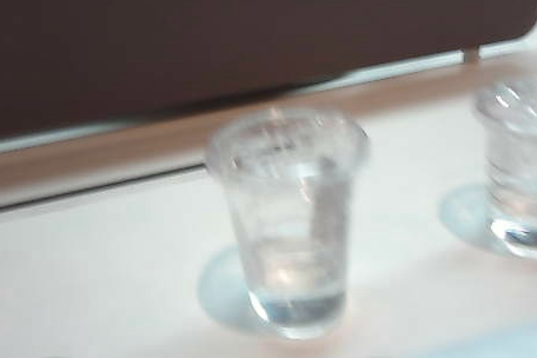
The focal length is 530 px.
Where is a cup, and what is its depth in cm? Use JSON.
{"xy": [287, 219], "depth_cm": 29.9}
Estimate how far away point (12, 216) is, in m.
0.502
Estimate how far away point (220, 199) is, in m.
0.498
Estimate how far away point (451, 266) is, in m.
0.392
